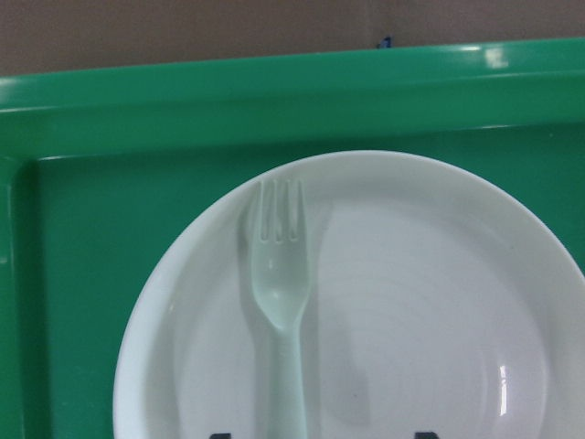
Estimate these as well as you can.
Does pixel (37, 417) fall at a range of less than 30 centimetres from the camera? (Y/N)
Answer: Y.
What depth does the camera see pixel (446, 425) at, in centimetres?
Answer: 17.1
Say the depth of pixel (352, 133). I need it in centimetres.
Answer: 18.2
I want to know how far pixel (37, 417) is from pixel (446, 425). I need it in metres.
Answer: 0.167
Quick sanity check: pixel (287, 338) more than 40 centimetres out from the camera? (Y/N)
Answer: N.
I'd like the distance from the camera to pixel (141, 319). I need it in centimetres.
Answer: 15.7
